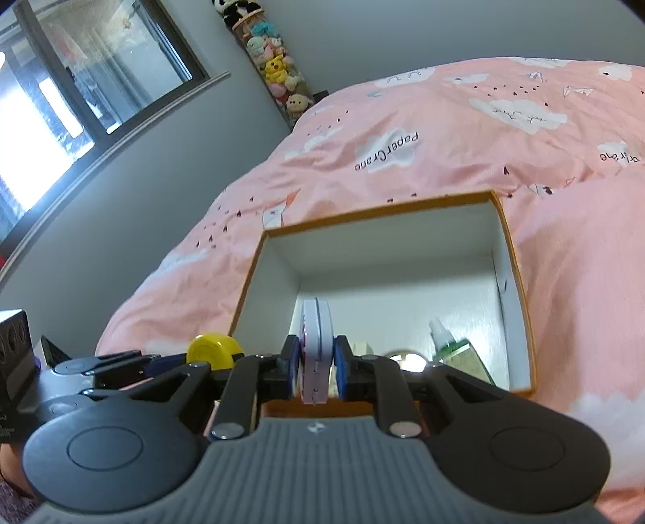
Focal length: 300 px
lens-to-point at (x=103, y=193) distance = 1.08 m
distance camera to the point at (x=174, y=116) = 1.34 m
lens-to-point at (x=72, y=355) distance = 0.94 m
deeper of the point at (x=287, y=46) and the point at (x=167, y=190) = The point at (x=287, y=46)
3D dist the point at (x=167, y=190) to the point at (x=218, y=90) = 0.75 m
